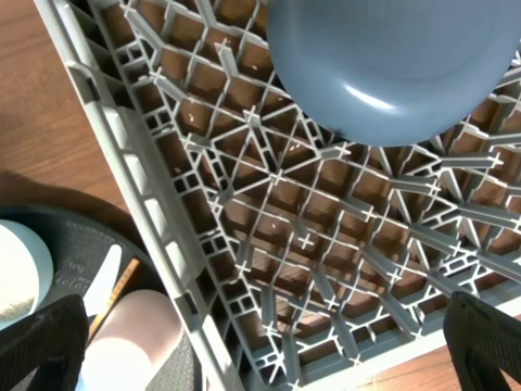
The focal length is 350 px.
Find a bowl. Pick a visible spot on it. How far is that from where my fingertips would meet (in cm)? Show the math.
Where the fingertips would meet: pixel (265, 323), depth ≈ 9.5 cm
Bowl: pixel (391, 65), depth ≈ 24.4 cm
Ahead = object depth - fingertip depth = 24.4 - 9.5 = 14.9 cm
Right of the fingertips ≈ 8.7 cm
Down from the fingertips ≈ -12.4 cm
Total distance = √(ahead² + right² + down²) = √(14.9² + 8.7² + (-12.4)²) = 21.2 cm
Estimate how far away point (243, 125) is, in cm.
34.9
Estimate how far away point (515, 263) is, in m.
0.325
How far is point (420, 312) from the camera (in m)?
0.366
